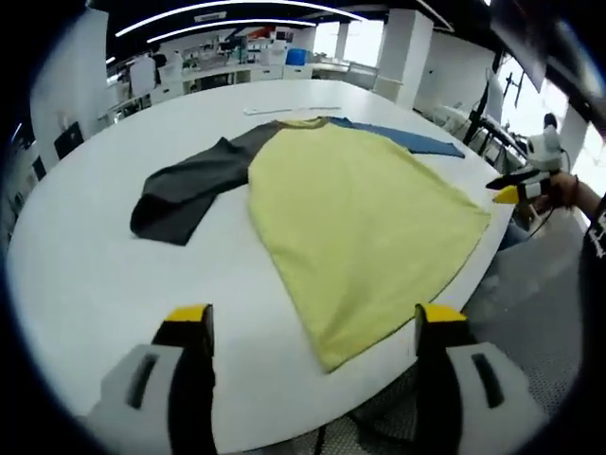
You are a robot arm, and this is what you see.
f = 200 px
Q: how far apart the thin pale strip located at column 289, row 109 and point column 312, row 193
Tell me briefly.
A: ~38.1 centimeters
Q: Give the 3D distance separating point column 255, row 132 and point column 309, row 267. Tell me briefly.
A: Straight line: 31.4 centimeters.
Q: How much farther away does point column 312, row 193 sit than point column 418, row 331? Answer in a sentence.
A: I'd say 16.9 centimeters.
